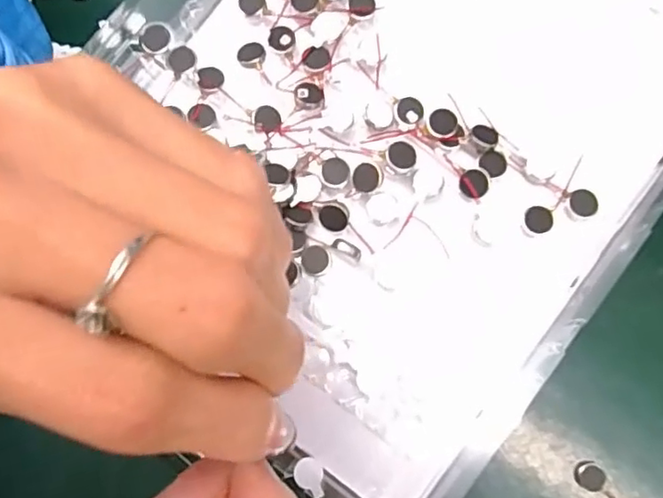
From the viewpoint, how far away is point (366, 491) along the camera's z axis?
0.179 m

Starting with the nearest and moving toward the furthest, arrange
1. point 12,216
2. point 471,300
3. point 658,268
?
point 12,216 → point 471,300 → point 658,268

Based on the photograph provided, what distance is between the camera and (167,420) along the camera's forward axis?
0.088 m

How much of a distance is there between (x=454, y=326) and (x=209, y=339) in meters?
0.115

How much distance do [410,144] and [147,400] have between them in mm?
129

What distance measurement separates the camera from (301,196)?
0.622 feet

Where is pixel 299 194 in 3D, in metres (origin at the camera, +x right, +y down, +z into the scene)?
(-0.010, -0.017, 0.189)

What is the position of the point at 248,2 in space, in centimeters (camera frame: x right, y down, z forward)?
(-2.8, -8.4, 20.5)

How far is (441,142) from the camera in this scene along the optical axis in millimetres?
192

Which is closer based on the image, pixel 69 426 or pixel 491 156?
pixel 69 426

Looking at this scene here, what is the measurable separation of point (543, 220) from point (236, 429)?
0.126 meters

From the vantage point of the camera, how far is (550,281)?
0.191 meters

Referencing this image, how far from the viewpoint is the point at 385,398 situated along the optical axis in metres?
0.183

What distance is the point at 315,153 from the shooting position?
192 mm

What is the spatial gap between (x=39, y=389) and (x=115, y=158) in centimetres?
3.6

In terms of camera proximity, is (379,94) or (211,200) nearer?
(211,200)

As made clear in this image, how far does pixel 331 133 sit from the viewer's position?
193 millimetres

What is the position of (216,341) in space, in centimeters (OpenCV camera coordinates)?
(-1.7, 1.3, 8.7)

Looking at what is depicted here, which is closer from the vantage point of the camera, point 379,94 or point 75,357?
point 75,357

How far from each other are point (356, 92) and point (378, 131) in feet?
0.051

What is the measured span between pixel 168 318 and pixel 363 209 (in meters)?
0.116

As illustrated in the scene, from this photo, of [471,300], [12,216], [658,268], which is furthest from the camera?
[658,268]

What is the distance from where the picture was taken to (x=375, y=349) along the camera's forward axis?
188 millimetres
